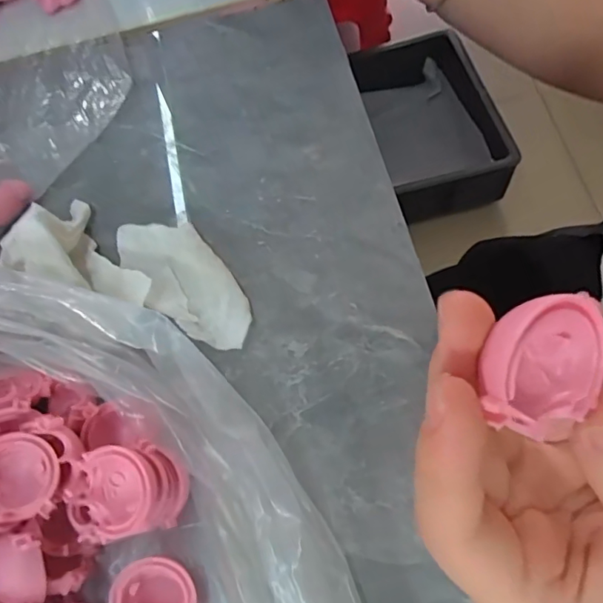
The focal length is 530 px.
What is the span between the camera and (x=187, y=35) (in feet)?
1.063

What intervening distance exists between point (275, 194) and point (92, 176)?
0.322 ft

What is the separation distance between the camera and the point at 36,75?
0.319 m

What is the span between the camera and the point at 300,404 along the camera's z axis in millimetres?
221

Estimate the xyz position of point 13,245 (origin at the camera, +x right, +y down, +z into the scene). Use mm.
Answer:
(-127, -24, 231)

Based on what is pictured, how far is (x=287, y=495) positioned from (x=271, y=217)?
14.2 centimetres

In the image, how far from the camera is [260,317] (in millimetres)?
241

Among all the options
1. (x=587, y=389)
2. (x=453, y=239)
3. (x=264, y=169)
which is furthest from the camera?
(x=453, y=239)

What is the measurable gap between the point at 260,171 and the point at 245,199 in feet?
0.061

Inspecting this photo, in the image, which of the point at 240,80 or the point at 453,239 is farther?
the point at 453,239

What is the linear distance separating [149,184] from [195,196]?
2.9cm

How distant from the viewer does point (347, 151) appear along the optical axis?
282mm

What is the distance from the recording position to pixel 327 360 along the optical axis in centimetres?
23.0

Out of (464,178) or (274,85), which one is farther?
(464,178)

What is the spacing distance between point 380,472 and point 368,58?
1204mm

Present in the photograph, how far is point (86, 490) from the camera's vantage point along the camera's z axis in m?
0.177

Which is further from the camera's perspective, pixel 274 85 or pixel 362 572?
pixel 274 85

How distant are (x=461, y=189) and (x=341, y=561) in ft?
3.278

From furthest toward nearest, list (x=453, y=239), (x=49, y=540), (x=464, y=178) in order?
(x=453, y=239), (x=464, y=178), (x=49, y=540)

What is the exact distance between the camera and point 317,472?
20.8cm

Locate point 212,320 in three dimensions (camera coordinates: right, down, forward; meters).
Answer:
(-0.041, 0.009, 0.238)

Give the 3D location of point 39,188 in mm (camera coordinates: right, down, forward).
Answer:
(-134, -57, 272)

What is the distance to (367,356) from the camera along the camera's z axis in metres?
0.229
